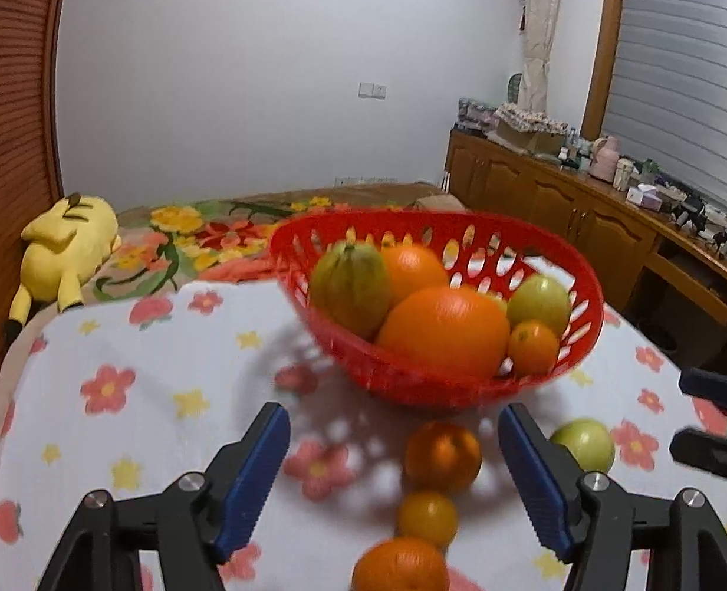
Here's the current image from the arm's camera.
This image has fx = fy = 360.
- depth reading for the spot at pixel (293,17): 1.481 m
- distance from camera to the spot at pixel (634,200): 1.147 m
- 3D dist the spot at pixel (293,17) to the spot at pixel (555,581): 2.180 m
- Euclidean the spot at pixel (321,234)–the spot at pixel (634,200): 1.461 m
